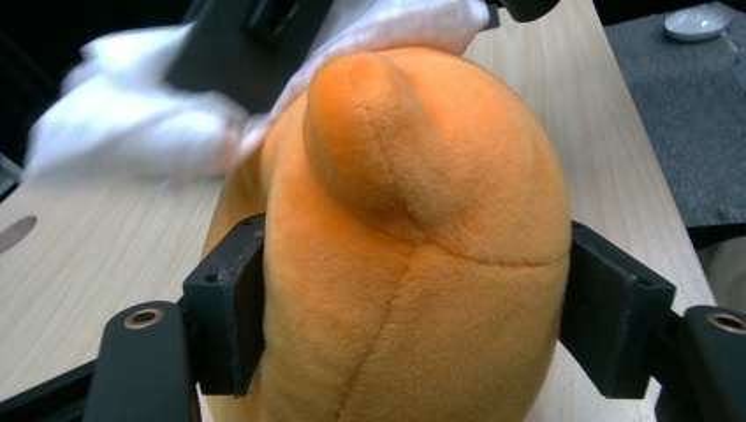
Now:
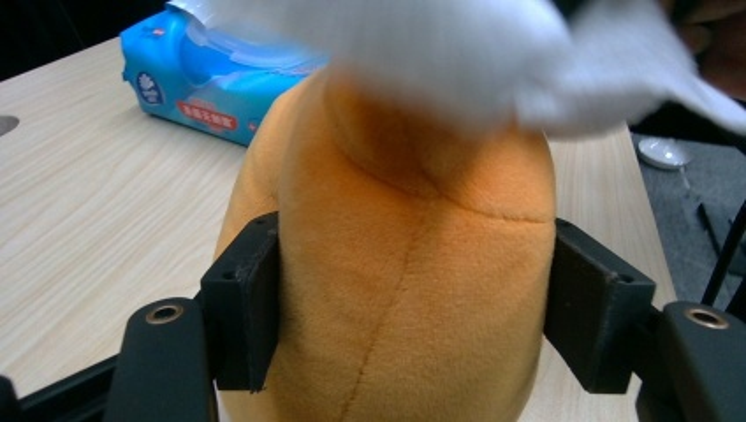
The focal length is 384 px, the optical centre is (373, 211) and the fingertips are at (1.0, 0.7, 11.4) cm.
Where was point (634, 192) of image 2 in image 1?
[616, 95]
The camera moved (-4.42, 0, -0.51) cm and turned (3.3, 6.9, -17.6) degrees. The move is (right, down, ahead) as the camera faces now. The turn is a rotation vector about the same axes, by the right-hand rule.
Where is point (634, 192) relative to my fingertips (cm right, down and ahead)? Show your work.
Match in image 1: (616, 95)
Lens distortion: small
With the camera's turn undone = (616, 95) rotated by (-3.3, -6.9, 17.6) degrees = (572, 191)
Shift in x = 572 - 634 = -62 px
Pixels from centre = 572 - 373 = 199 px
Depth = (focal length · move right - pixels from centre · move ahead) / shift = (384 · (-4.42) - 199 · (-0.51)) / (-62) = (-1697.28 - (-101.49)) / (-62) = -1595.79 / (-62) = 25.7 cm
Right of the camera ≈ 17.7 cm
Down from the camera ≈ -1.3 cm
Offset = (right, down, depth) - fingertips = (17.7, -1.3, 25.7) - (1.0, 0.7, 11.4) = (16.7, -2.0, 14.3) cm
If I closed now, would that point be between the fingertips? no
